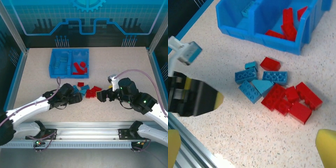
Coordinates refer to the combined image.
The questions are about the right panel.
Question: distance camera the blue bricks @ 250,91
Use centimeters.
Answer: Roughly 36.9 cm.

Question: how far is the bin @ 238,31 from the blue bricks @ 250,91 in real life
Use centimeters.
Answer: Roughly 20.9 cm.

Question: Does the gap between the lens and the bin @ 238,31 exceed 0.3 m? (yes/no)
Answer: Yes.

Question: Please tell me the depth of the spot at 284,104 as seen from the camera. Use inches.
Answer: Roughly 12.7 in.

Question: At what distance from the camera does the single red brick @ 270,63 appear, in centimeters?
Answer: Roughly 38.6 cm.

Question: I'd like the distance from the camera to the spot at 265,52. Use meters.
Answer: Roughly 0.440 m.

